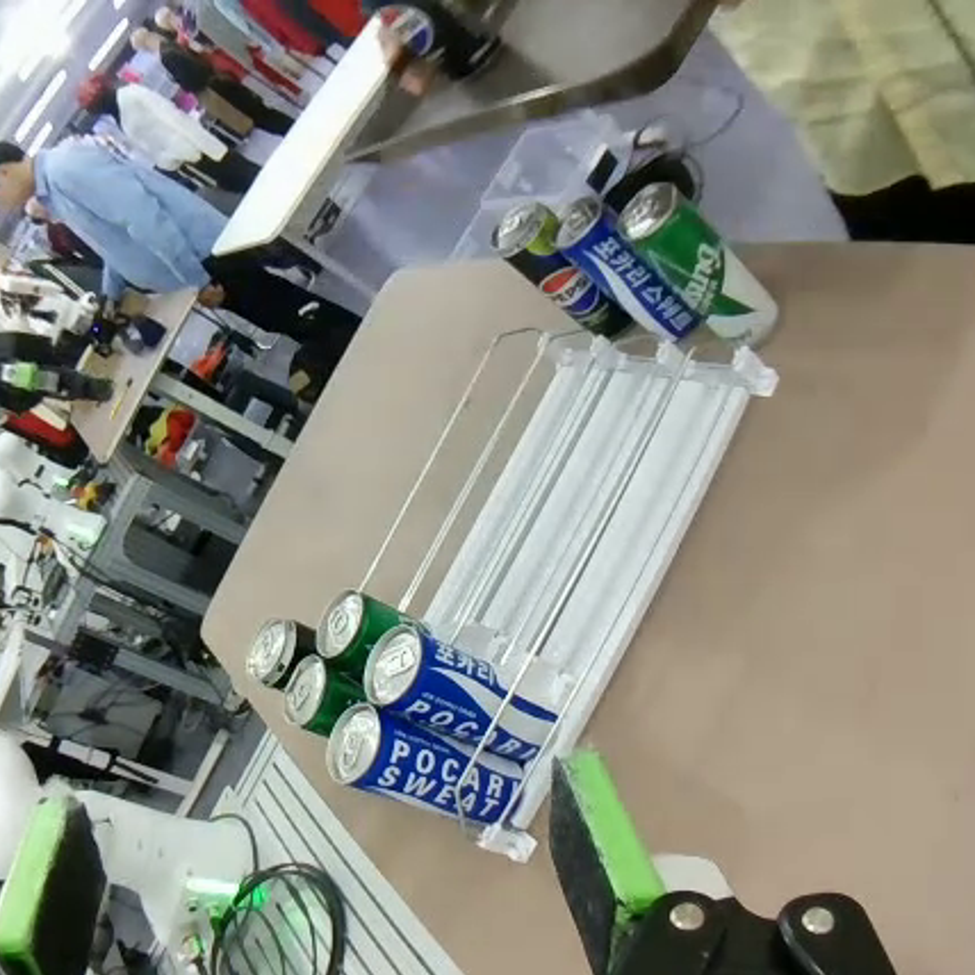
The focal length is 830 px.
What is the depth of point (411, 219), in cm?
370.3
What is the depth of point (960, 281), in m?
0.421
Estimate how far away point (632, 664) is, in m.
0.533
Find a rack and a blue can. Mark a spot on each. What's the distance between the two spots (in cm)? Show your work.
Rack: pixel (559, 559), depth ≈ 62.2 cm
Blue can: pixel (422, 682), depth ≈ 48.4 cm
Offset across the image ≈ 13.4 cm
Depth offset = 62.2 − 48.4 = 13.8 cm
Distance = √(offset across the image² + depth offset²) = √(13.4² + 13.8²) = 19.2 cm
